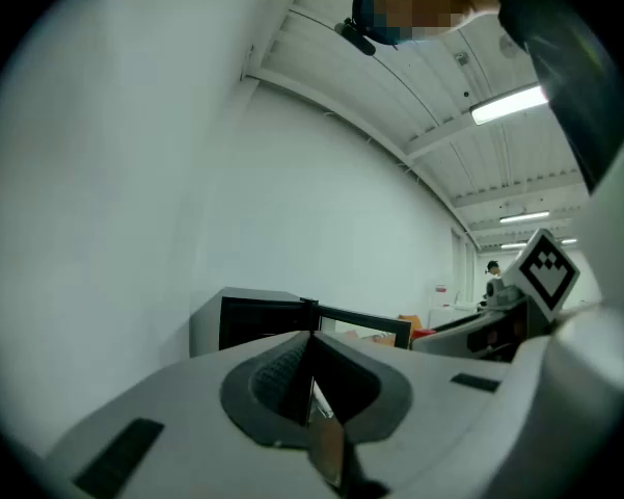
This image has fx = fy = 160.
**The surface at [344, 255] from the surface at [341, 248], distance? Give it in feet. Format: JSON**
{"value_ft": 0.2}

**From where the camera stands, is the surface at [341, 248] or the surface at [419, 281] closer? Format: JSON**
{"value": "surface at [341, 248]"}

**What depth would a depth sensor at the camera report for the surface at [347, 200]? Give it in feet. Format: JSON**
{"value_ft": 4.2}

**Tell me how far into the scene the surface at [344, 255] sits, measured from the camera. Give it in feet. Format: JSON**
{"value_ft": 4.0}

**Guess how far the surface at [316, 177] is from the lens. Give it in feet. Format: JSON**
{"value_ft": 3.8}

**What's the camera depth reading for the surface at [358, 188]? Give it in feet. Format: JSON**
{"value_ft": 4.5}

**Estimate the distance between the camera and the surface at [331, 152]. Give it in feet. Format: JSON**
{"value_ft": 4.1}

